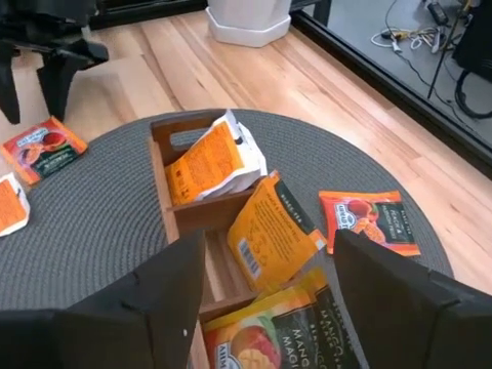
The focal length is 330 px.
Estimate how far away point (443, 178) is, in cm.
33.4
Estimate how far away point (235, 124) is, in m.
0.272
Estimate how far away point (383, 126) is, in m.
0.384
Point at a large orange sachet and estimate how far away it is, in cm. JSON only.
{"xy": [364, 213], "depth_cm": 29.6}
